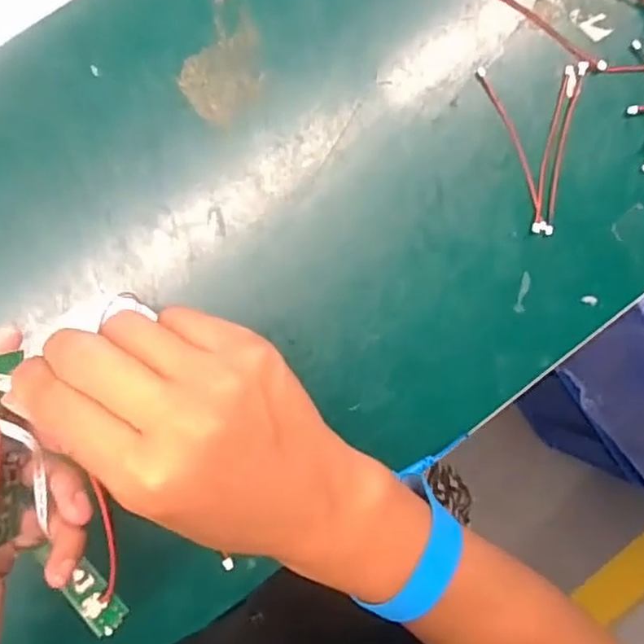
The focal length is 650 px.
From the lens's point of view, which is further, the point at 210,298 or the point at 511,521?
the point at 511,521

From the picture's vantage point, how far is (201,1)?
381 millimetres

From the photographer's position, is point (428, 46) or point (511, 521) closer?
point (428, 46)

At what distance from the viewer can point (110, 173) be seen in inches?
14.87

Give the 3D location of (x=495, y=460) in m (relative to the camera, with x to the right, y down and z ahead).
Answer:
(0.391, 0.312, 1.454)

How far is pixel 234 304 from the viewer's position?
38.9 cm

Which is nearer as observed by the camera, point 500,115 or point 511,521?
point 500,115

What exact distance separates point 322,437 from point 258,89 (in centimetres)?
22.3

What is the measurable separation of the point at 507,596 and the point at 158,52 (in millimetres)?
344

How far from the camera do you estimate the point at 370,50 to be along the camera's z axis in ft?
1.31

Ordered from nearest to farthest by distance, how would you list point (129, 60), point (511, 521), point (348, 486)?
point (348, 486), point (129, 60), point (511, 521)

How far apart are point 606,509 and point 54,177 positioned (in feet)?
3.91

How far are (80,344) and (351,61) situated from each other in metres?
0.26

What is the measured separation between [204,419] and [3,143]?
24.6 centimetres

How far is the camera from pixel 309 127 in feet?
1.28

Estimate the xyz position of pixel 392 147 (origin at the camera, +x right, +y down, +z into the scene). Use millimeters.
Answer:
(43, -105, 396)

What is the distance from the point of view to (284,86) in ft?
1.28

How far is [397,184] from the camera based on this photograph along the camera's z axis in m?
0.40

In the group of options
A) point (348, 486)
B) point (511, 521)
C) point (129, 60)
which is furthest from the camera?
point (511, 521)

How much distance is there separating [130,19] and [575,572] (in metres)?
1.30

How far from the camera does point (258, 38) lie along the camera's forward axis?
386 millimetres

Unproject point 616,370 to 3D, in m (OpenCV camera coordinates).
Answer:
(0.324, 0.053, 0.708)

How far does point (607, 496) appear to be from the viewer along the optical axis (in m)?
1.23
